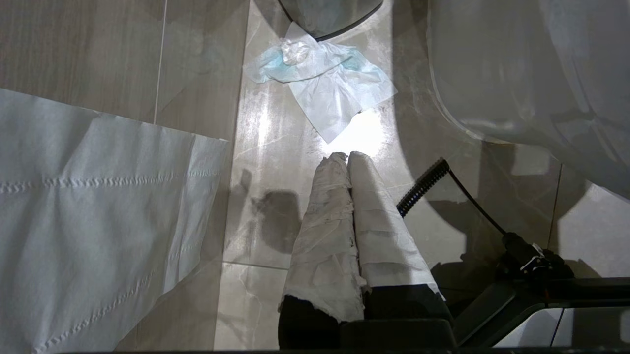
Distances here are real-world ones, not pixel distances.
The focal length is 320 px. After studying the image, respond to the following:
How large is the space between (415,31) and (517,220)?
1.326 feet

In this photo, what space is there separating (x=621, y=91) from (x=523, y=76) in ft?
0.515

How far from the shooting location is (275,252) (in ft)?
1.955

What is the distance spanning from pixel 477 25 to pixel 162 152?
44.3cm

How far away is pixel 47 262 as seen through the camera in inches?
3.76

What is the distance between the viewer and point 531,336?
34.6 cm

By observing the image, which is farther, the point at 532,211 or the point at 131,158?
the point at 532,211

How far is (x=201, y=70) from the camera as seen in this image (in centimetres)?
41.6

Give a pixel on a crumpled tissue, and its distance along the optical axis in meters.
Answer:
(325, 83), 0.579 meters

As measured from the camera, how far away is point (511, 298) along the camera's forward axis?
1.235ft

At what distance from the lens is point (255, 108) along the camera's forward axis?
0.592 metres

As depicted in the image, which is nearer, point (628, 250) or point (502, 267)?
point (502, 267)

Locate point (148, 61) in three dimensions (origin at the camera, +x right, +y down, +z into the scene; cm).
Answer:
(-16.0, -11.6, 30.1)

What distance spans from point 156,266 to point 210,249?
394mm

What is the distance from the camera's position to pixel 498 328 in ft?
1.172

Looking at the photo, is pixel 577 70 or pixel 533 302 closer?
pixel 577 70

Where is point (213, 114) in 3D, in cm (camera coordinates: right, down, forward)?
(-15.4, -10.1, 47.5)

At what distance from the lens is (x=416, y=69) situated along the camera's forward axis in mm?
590
